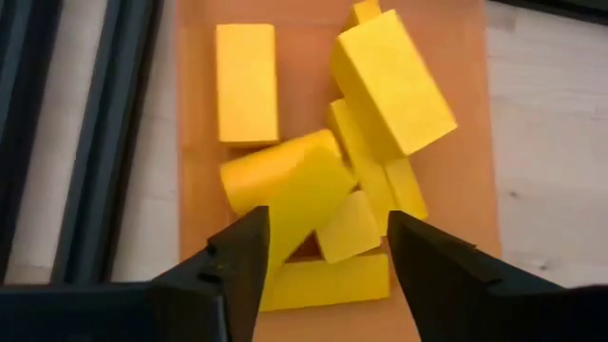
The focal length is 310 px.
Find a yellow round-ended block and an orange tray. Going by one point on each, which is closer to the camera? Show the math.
Yellow round-ended block: pixel (256, 172), depth: about 15.1 cm
Orange tray: pixel (452, 164), depth: about 19.4 cm
Comparison: 15.1 < 19.4
Closer to the camera: yellow round-ended block
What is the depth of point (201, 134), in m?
0.182
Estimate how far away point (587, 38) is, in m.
0.207
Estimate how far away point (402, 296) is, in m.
0.186
